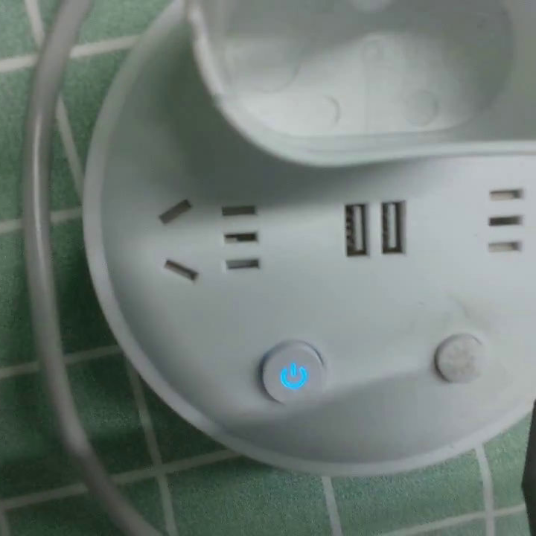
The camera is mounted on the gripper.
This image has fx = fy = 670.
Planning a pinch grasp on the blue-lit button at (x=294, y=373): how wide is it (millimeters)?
15

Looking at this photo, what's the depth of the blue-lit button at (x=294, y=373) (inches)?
6.4

